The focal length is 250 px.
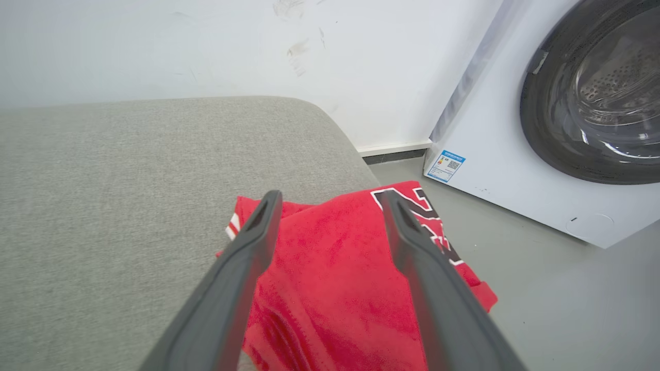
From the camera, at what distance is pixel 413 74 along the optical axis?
64.9cm

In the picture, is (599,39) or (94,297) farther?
(599,39)

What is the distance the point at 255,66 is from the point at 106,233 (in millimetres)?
410

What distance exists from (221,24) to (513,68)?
2.075ft

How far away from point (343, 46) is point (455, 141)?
1.392 feet

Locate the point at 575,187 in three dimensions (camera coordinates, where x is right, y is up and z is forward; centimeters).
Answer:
(69.9, -1.4, 68.5)

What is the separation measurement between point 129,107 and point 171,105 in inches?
1.93

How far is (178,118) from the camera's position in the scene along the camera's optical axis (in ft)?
1.02

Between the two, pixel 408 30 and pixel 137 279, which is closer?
pixel 137 279

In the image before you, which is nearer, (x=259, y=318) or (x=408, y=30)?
(x=259, y=318)

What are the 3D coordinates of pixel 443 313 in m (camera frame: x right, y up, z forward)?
(0.028, -0.032, 0.060)

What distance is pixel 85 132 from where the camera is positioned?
0.856ft

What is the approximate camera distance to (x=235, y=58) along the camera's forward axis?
472 millimetres

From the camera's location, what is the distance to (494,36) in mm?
601

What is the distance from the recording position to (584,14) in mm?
452

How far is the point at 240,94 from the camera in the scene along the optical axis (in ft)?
1.71

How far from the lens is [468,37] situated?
627mm
